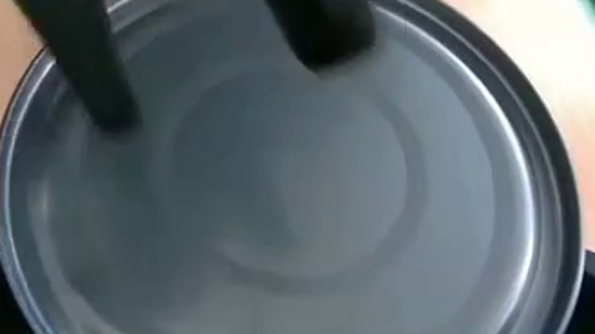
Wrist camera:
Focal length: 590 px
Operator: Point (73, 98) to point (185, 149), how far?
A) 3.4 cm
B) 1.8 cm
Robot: B) 1.8 cm
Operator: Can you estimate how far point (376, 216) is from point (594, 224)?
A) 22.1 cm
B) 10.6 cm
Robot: B) 10.6 cm
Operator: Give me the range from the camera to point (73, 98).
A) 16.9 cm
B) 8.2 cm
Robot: B) 8.2 cm
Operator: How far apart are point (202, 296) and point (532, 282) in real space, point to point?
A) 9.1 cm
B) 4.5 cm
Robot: B) 4.5 cm
